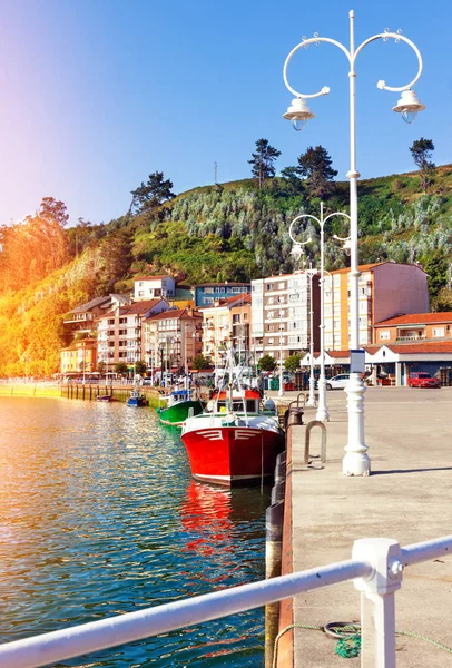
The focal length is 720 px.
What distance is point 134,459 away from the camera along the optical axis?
128 feet

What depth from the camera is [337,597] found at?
23.5ft

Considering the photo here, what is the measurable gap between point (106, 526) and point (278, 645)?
618 inches

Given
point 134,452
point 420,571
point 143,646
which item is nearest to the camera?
point 420,571

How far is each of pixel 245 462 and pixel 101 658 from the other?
16386mm

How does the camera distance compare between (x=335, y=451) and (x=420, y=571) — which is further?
(x=335, y=451)

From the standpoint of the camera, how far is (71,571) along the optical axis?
16.0 metres

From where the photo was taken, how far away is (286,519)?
38.1 feet

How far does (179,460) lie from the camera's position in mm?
37844

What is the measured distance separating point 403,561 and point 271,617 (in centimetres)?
745

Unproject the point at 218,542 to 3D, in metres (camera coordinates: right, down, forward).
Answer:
(-0.19, 5.34, 18.31)

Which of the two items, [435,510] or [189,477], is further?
[189,477]

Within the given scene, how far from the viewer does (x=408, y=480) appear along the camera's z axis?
1478 cm

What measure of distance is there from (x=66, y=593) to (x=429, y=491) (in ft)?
24.3

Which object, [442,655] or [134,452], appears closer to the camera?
[442,655]

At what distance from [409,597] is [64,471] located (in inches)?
1164

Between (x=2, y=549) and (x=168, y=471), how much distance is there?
1548cm

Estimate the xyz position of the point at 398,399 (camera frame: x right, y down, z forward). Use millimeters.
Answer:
(13113, 4965, 54594)

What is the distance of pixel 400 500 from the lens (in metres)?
12.4

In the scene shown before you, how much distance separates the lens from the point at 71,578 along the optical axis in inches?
607

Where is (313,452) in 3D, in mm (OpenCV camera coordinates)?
(2479, 3363, 20312)

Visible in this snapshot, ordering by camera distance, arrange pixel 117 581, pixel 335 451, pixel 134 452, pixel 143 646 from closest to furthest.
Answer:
pixel 143 646 < pixel 117 581 < pixel 335 451 < pixel 134 452

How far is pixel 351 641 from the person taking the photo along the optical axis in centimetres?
573
